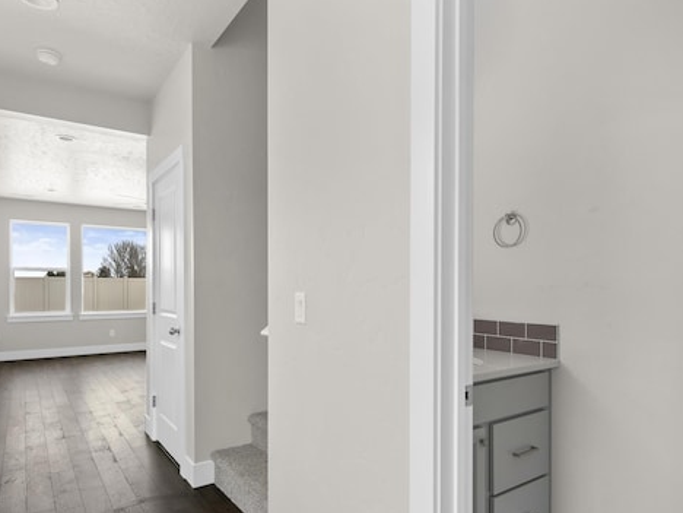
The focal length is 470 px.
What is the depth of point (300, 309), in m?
1.726
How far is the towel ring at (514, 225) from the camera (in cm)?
220.9
